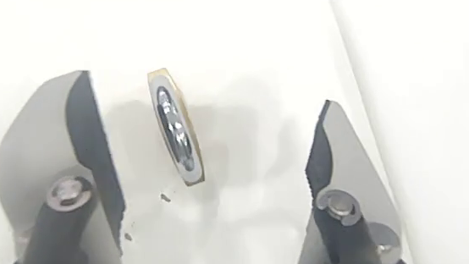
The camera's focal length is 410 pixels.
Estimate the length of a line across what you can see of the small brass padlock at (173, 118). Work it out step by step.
Real size ≈ 4.0 cm
Opposite edges: (158, 69), (194, 185)
Apparent size = √((194 - 158)² + (185 - 69)²) = 121 px
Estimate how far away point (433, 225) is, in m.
0.191
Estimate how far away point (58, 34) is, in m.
0.179
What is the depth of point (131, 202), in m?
0.180
